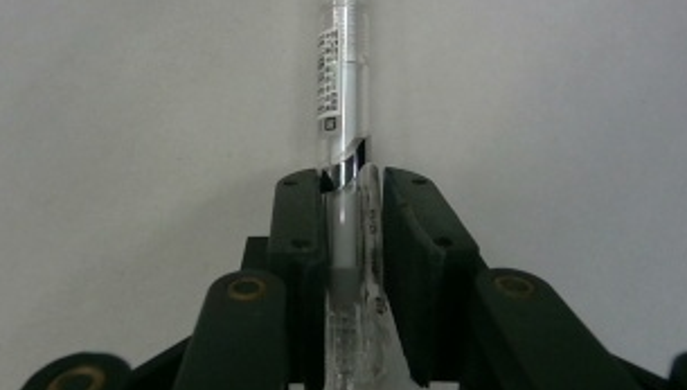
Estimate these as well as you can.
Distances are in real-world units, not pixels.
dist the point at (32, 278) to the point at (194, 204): 0.04 m
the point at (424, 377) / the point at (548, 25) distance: 0.10 m
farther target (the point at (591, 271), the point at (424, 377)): the point at (591, 271)
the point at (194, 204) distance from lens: 0.11 m
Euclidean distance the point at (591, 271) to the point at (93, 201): 0.12 m
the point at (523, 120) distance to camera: 0.12 m
